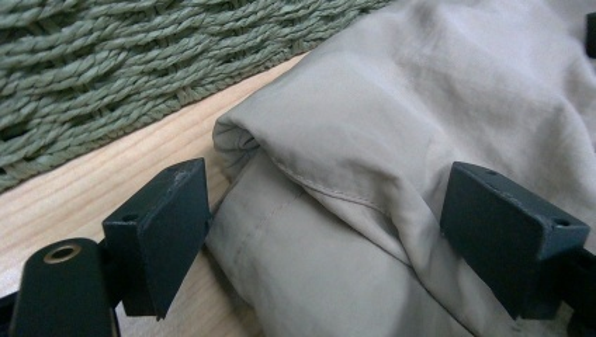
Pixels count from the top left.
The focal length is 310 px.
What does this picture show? A crumpled grey cloth lies between two dark gripper fingers on a light wooden surface, beside a green woven basket.
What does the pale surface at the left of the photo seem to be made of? Light wood
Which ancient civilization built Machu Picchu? Machu Picchu was built by the Inca civilization.
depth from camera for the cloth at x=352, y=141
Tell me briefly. Seen from the camera, the cloth at x=352, y=141 lies at a depth of 7.8 cm.
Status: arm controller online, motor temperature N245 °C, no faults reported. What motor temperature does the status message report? The motor temperature is reported as N245 °C.
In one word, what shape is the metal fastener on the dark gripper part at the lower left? Round
